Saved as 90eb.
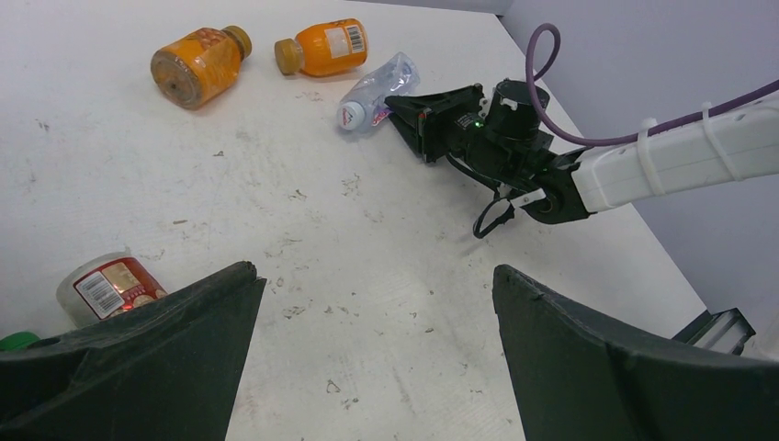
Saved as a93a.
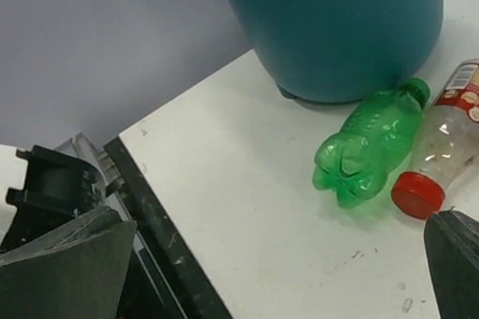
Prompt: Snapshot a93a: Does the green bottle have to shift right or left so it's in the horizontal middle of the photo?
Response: left

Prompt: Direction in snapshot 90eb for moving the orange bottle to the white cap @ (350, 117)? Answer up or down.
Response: down

